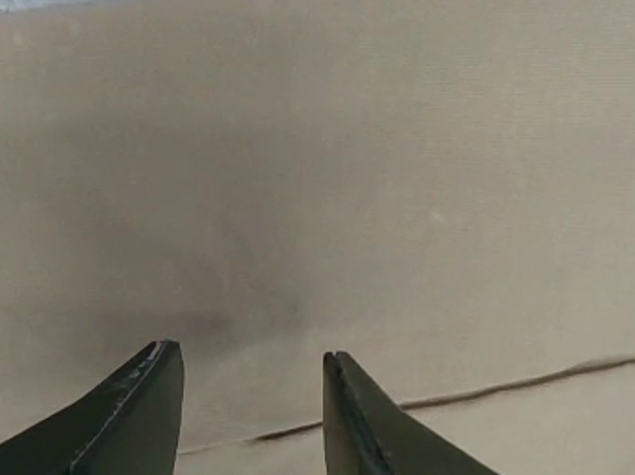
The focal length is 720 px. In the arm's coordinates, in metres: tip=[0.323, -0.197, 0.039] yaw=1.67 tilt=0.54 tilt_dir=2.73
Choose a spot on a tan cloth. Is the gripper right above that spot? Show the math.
Tan cloth: pixel (483, 167)
Where the gripper would land: (228, 320)
Error right in the picture ≈ 0.059 m
Error up in the picture ≈ 0.033 m
Picture right, in the arm's axes = (cos(yaw), sin(yaw)) = (cos(1.67), sin(1.67)) = (-0.099, 0.995)
Picture up, in the arm's axes = (-sin(yaw), cos(yaw)) = (-0.995, -0.099)
Move = error right * picture right + error up * picture up = 0.059 * (-0.099, 0.995) + 0.033 * (-0.995, -0.099) = (-0.039, 0.055) m
New position = tip + move = (0.323, -0.197) + (-0.039, 0.055) = (0.284, -0.142) m
Distance to move = sqrt((-0.039)^2 + 0.055^2) = 0.067 m
Lined up (within 0.02 m)? 0.067 >= 0.02, so no
